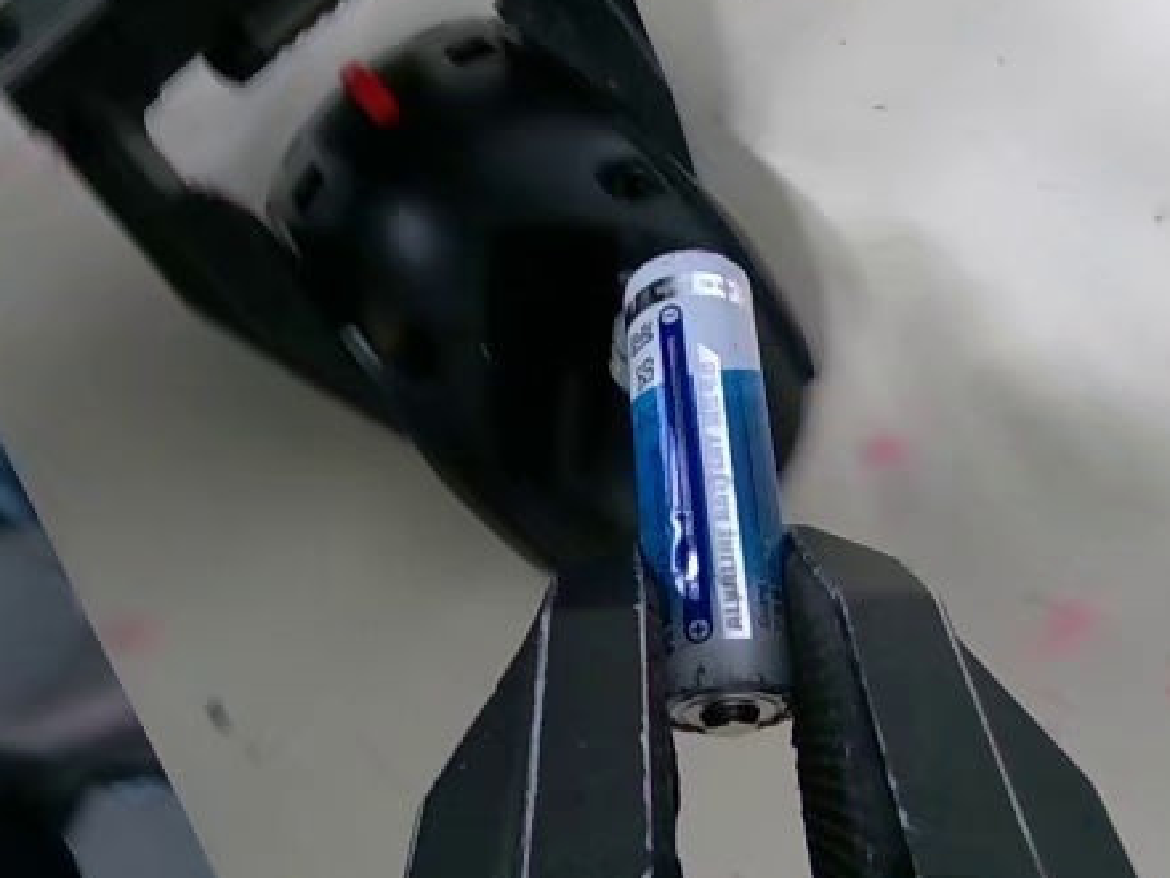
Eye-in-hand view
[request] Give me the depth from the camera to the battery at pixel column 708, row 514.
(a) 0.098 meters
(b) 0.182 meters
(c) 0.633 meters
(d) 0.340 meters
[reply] a
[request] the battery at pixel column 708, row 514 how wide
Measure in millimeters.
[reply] 13 millimeters
